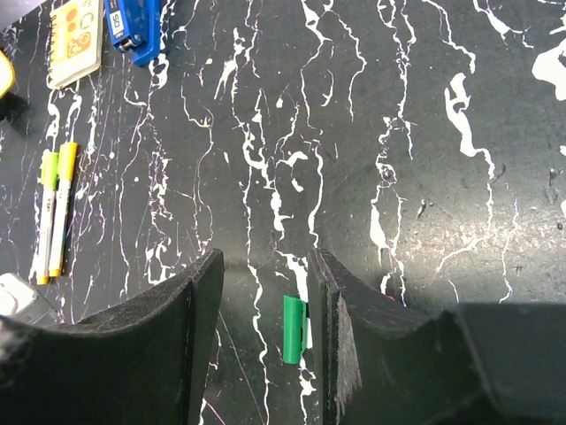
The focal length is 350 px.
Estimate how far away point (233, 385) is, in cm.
24.3
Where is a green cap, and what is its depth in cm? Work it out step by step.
Pixel: (49, 161)
Edges: (48, 188), (50, 151)
Size in pixels = √((50 - 48)² + (188 - 151)²) = 37 px
Physical size ≈ 4.1 cm
Distance from the camera = focal length × physical size / size in pixels = 350 × 4.1 / 37 = 38.8 cm
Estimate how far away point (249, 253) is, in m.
0.25
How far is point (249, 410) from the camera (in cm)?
23.4
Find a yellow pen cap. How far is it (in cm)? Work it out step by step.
Pixel: (67, 152)
Edges: (63, 179), (69, 142)
Size in pixels = √((69 - 63)² + (179 - 142)²) = 37 px
Physical size ≈ 4.1 cm
Distance from the camera = focal length × physical size / size in pixels = 350 × 4.1 / 37 = 38.8 cm
